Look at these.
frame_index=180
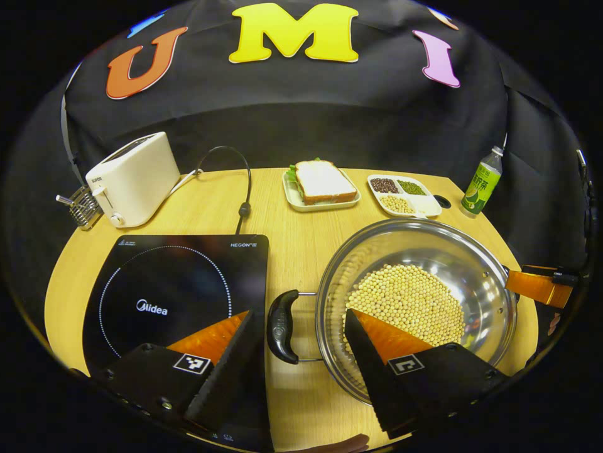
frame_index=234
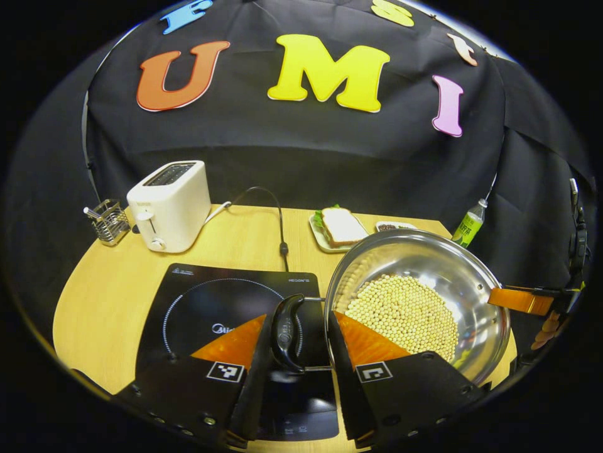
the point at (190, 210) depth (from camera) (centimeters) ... 38.4
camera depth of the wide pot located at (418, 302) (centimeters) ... 20.1
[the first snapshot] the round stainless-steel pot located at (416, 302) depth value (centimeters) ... 20.2
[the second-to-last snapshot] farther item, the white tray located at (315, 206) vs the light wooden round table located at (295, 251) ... white tray
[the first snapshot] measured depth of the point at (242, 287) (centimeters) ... 20.2
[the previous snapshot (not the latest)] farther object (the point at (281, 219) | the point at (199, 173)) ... point at (199, 173)
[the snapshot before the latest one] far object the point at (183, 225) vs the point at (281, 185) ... point at (281, 185)
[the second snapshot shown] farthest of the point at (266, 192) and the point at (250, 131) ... point at (266, 192)
